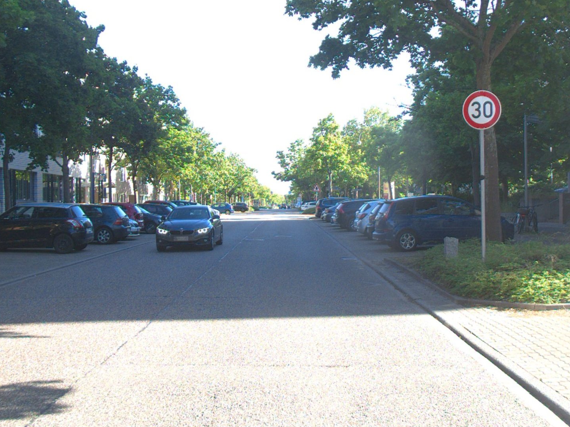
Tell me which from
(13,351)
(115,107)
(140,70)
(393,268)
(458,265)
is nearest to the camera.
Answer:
(13,351)

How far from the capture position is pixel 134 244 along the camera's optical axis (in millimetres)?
24145

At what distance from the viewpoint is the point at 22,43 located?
24.5m

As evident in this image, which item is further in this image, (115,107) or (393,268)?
(115,107)

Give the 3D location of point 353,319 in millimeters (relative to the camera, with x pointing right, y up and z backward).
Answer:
(905, -1335, -8420)

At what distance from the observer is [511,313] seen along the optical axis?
329 inches

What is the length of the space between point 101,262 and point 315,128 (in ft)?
149

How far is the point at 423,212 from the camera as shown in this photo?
19120mm

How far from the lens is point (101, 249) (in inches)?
845

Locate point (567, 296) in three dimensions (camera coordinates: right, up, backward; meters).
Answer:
(3.91, -1.10, -8.78)

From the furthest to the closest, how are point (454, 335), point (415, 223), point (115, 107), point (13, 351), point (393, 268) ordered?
1. point (115, 107)
2. point (415, 223)
3. point (393, 268)
4. point (454, 335)
5. point (13, 351)

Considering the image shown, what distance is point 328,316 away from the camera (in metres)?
8.67

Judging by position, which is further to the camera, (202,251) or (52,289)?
(202,251)

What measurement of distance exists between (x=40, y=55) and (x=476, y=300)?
18.6 m

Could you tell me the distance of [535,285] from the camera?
8968 millimetres

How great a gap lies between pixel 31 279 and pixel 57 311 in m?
4.34

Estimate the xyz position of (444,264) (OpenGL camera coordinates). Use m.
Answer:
(2.87, -0.87, -11.43)

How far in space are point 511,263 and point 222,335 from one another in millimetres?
4826

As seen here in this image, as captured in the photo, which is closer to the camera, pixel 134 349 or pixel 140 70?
pixel 134 349

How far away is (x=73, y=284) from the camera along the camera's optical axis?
1224 cm

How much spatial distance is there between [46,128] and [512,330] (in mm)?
20541

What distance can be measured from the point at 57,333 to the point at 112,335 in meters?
0.73

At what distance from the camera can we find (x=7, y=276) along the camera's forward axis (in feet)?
44.3
